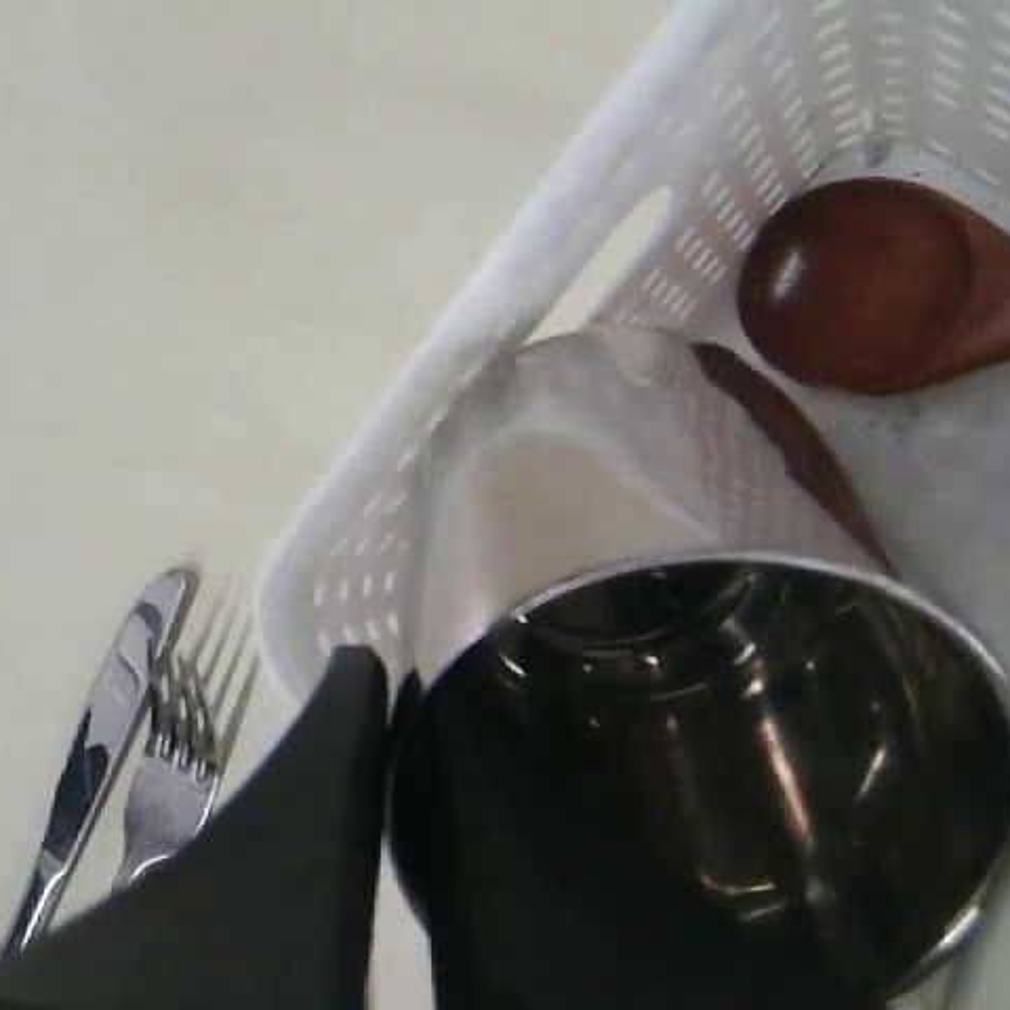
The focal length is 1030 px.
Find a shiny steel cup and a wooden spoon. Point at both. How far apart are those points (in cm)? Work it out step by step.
Shiny steel cup: pixel (720, 777), depth ≈ 13.3 cm
Wooden spoon: pixel (889, 285), depth ≈ 18.5 cm
Offset in the image plane ≈ 8.5 cm
Depth offset = 18.5 − 13.3 = 5.2 cm
Total distance = √(offset in the image plane² + depth offset²) = √(8.5² + 5.2²) = 10.0 cm
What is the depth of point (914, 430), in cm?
20.4
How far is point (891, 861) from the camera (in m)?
0.119
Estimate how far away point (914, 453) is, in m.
0.204
